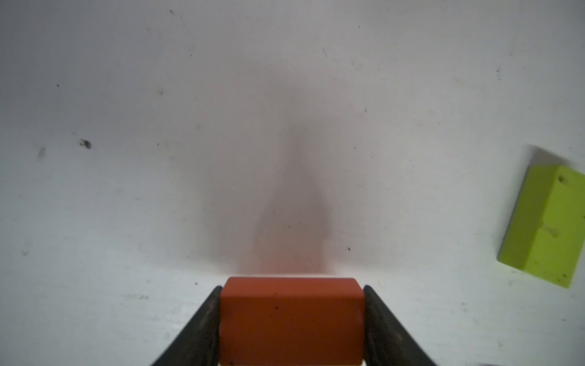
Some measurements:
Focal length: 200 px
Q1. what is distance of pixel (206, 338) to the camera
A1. Around 73 mm.

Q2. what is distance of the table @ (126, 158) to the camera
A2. Around 117 mm.

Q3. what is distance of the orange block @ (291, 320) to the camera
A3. Around 82 mm.

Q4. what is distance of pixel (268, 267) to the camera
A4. Around 121 mm.

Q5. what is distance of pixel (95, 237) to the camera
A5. Around 116 mm.

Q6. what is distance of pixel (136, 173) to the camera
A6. Around 118 mm.

